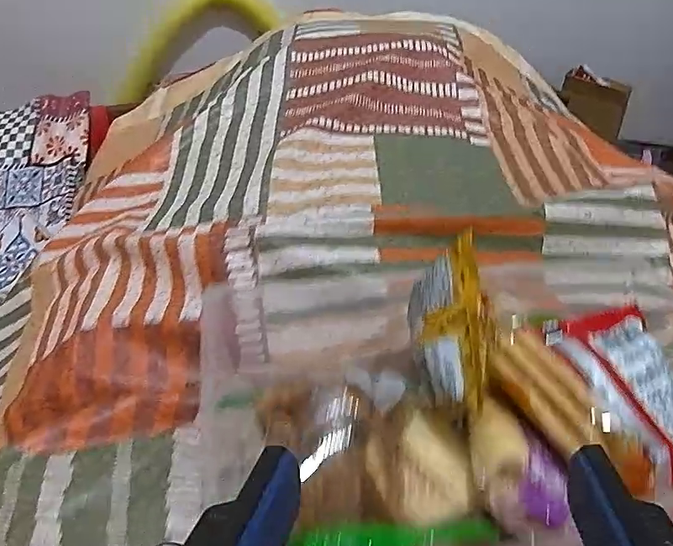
Depth difference? point (455, 6) vs. point (484, 47).
28.7 inches.
More than 28 inches between the camera and point (225, 39)? (yes/no)
Yes.
please estimate depth for point (161, 100)
27.9 inches.
Estimate the true distance between point (419, 314) and point (455, 6).
55.8 inches.
Estimate how far point (484, 47) lies from point (161, 100) in the physical scene.
18.0 inches.
How far is point (419, 314) from where the picture was taken?
8.0 inches.
